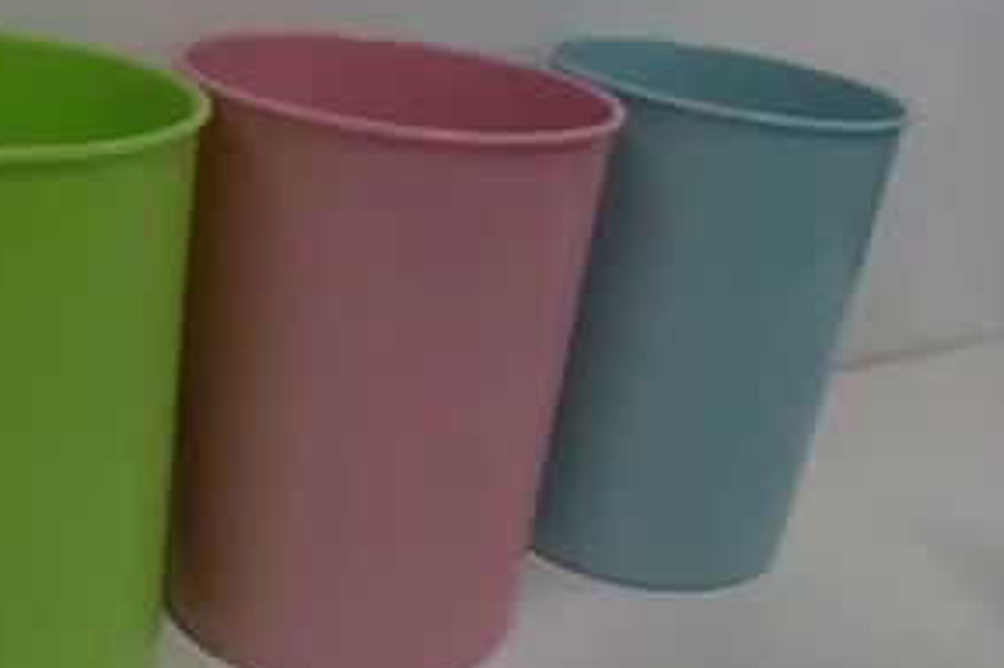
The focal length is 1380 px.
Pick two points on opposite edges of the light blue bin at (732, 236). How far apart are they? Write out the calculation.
Actual size ~ 26.6 cm
Edges: (680, 589), (734, 53)
Size in the image = sqrt((734 - 680)**2 + (589 - 53)**2) = 539 px
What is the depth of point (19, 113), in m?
0.496
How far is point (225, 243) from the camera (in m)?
0.478
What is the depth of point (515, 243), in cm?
47.7
